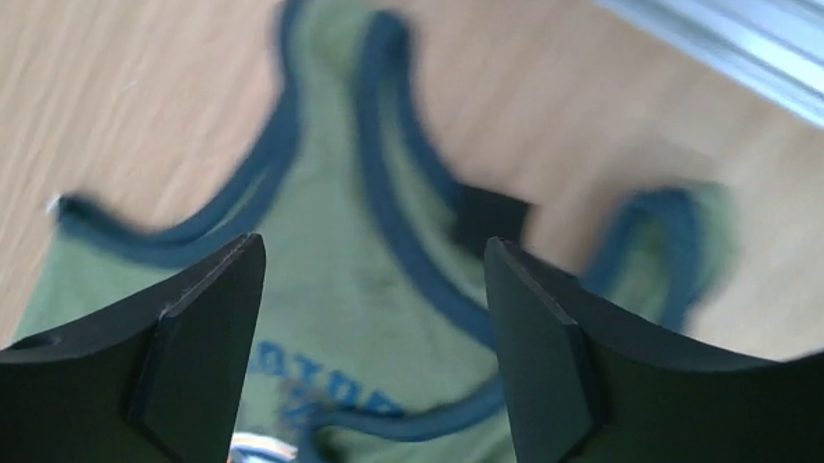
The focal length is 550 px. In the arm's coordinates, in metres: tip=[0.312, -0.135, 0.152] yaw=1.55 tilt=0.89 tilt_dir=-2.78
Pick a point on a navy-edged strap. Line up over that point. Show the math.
Navy-edged strap: pixel (176, 246)
Going straight down, the gripper lands at: (488, 199)
Gap right in the picture ≈ -0.200 m
Gap up in the picture ≈ -0.039 m
Picture right, in the arm's axes = (cos(yaw), sin(yaw)) = (cos(1.55), sin(1.55)) = (0.021, 1.000)
Picture up, in the arm's axes = (-sin(yaw), cos(yaw)) = (-1.000, 0.021)
Move = gap right × picture right + gap up × picture up = -0.200 × (0.021, 1.000) + (-0.039) × (-1.000, 0.021) = (0.035, -0.201) m
New position = tip + move = (0.312, -0.135) + (0.035, -0.201) = (0.347, -0.336) m
Length of the move = √(0.035² + (-0.201)²) = 0.204 m
Lined up before moving (within 0.02 m)? 0.204 ≥ 0.02, so no
